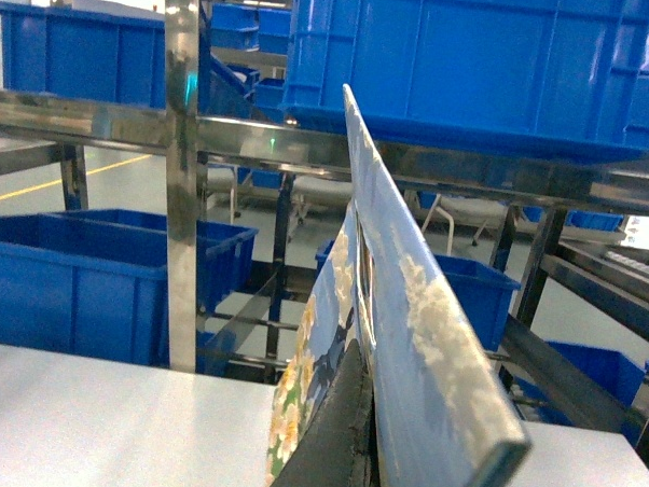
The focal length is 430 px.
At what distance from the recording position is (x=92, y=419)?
1.663ft

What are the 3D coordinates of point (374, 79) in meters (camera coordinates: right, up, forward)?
(0.053, 0.173, 0.461)

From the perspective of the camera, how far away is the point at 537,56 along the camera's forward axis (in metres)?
0.45

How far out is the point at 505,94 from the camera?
0.46 meters

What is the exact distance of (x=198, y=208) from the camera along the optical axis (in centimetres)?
53.7

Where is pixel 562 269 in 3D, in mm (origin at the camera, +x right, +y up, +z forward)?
(591, -66, 1068)

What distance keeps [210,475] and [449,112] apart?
1.506ft

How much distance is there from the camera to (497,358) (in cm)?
103.9

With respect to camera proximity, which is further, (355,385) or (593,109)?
(593,109)

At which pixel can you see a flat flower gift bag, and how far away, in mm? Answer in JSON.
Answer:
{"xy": [428, 310], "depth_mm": 67}

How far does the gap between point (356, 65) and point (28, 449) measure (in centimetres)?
53.8

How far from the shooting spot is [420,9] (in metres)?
0.45

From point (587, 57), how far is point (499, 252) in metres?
0.85

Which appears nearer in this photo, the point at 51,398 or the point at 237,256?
the point at 51,398

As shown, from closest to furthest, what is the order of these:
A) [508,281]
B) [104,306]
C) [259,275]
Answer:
[104,306] < [508,281] < [259,275]

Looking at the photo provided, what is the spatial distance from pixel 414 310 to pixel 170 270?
1.738 feet

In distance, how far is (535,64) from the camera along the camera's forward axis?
1.474ft

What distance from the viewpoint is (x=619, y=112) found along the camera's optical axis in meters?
0.45
